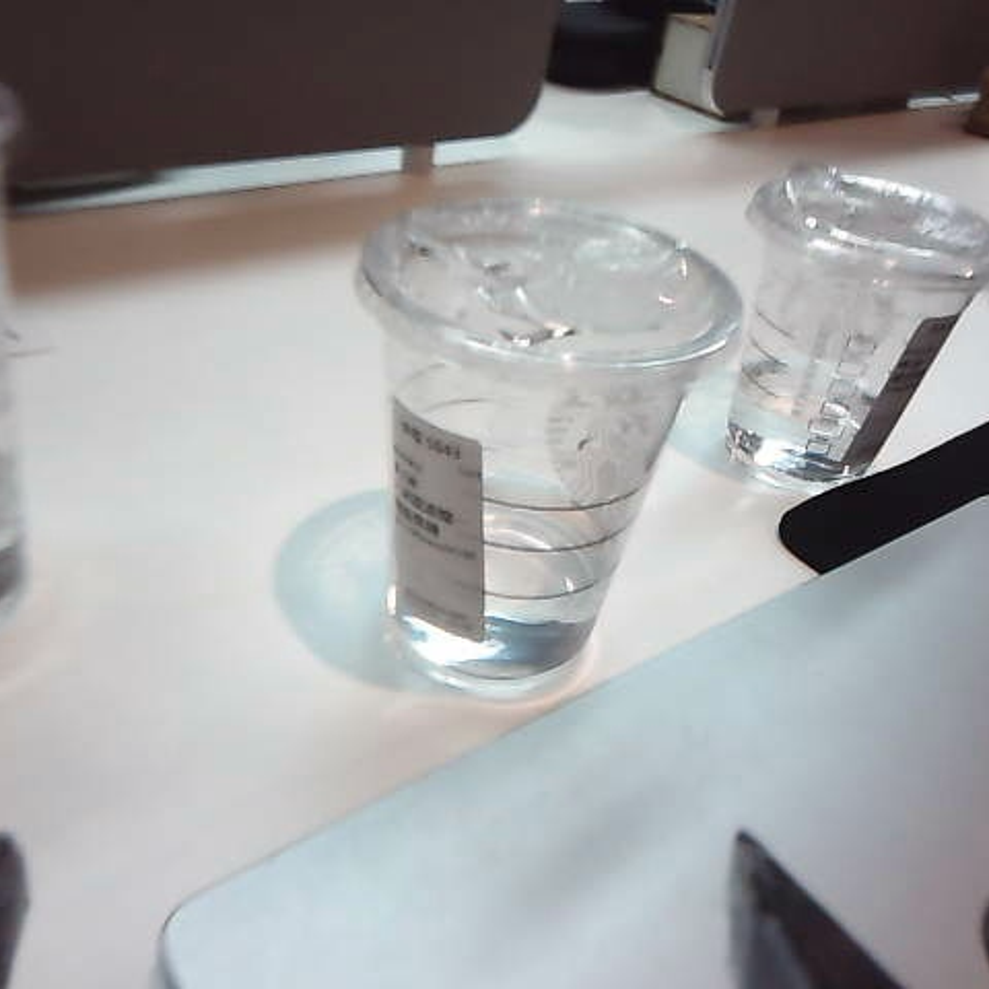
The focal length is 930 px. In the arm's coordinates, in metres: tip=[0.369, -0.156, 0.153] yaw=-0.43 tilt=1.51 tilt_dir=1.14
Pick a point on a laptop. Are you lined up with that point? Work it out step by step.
Laptop: pixel (775, 783)
Going straight down, the gripper lands: below the image
Offset right in the image: about 0.094 m
Offset up in the image: about 0.102 m
Image right, in the arm's axes = (cos(yaw), sin(yaw)) = (cos(-0.43), sin(-0.43)) = (0.909, -0.417)
Image up, in the arm's axes = (-sin(yaw), cos(yaw)) = (0.417, 0.909)
Move = offset right * image right + offset up * image up = 0.094 * (0.909, -0.417) + 0.102 * (0.417, 0.909) = (0.128, 0.054) m
New position = tip + move = (0.369, -0.156) + (0.128, 0.054) = (0.497, -0.102) m
Length of the move = sqrt(0.128^2 + 0.054^2) = 0.139 m
Lined up (within 0.02 m)? 0.139 >= 0.02, so no
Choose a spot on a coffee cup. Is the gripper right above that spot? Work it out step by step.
Coffee cup: pixel (540, 444)
Going straight down, the gripper lands: below the image
Offset right in the image: about 0.028 m
Offset up in the image: about 0.129 m
Image right, in the arm's axes = (cos(yaw), sin(yaw)) = (cos(-0.43), sin(-0.43)) = (0.909, -0.417)
Image up, in the arm's axes = (-sin(yaw), cos(yaw)) = (0.417, 0.909)
Move = offset right * image right + offset up * image up = 0.028 * (0.909, -0.417) + 0.129 * (0.417, 0.909) = (0.079, 0.106) m
New position = tip + move = (0.369, -0.156) + (0.079, 0.106) = (0.448, -0.050) m
Length of the move = sqrt(0.079^2 + 0.106^2) = 0.132 m
Lined up (within 0.02 m)? 0.132 >= 0.02, so no
